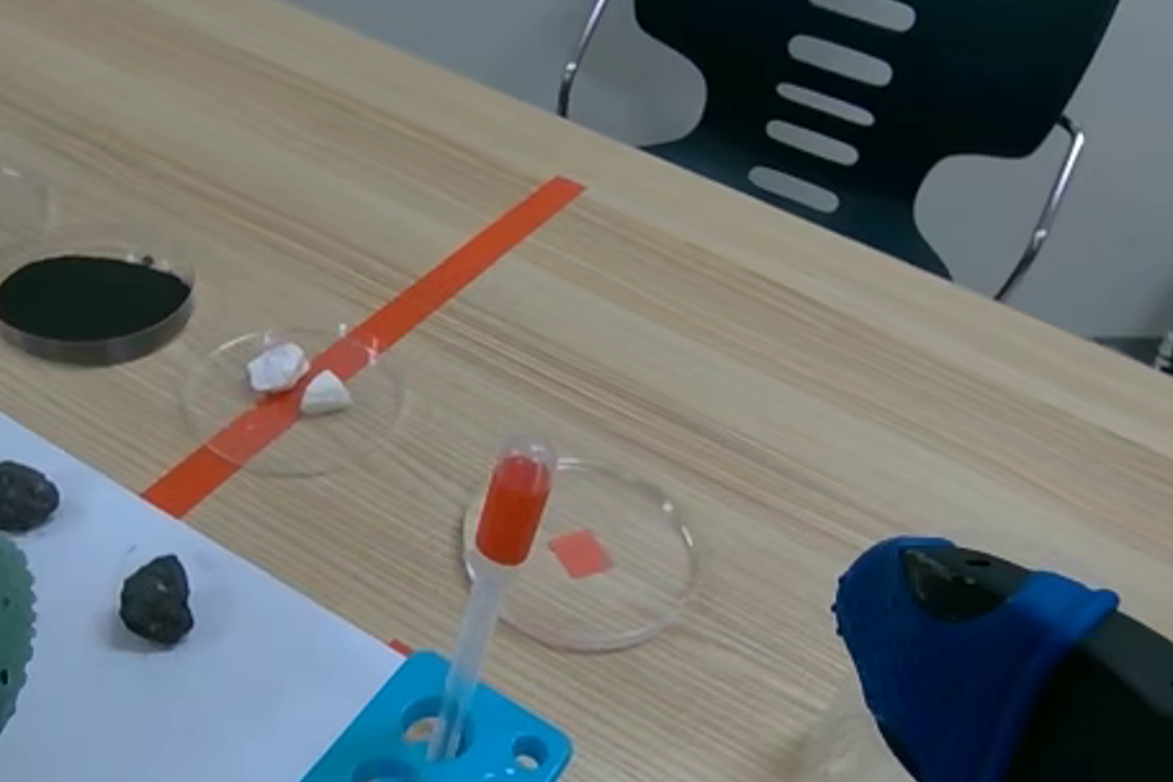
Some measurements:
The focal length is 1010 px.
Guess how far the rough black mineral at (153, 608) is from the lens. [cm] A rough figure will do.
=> 33cm.
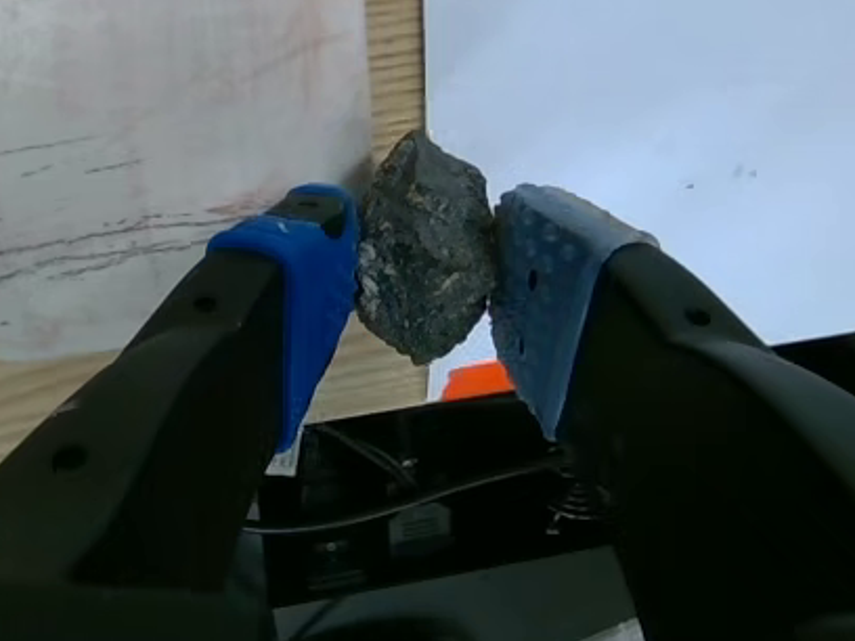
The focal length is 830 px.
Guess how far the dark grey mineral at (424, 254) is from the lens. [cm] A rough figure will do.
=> 13cm.
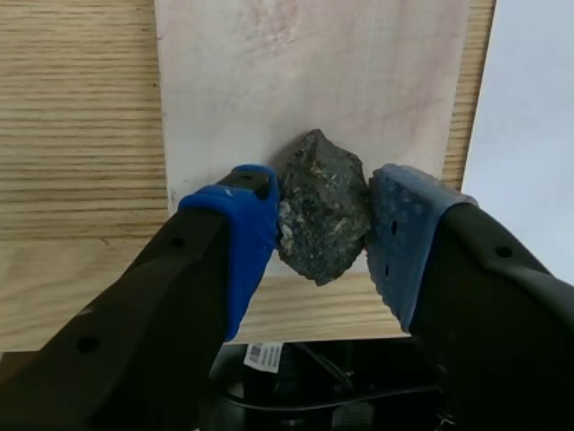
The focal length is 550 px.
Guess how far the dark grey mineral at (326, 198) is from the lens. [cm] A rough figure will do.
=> 13cm.
